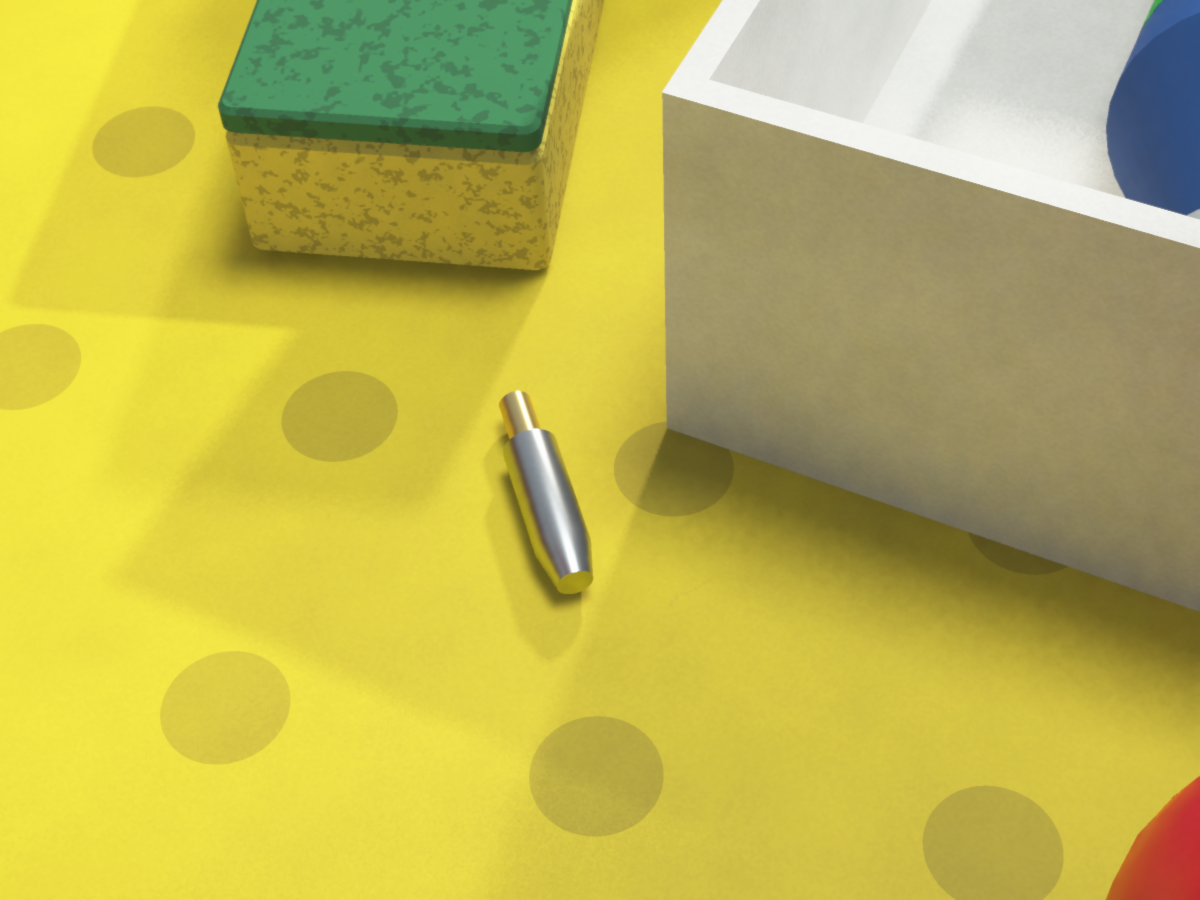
Q1. From the camera's point of view, is the surface at <1133, 852> or the plug at <546, 497> farther away?
A1. The plug at <546, 497>.

Q2. distance camera the surface at <909, 130>
A rough figure will do.
A2. 36 centimeters.

Q3. Where along the depth axis is the surface at <466, 96>, counting from the camera? A rough figure will do.
A3. 32 centimeters.

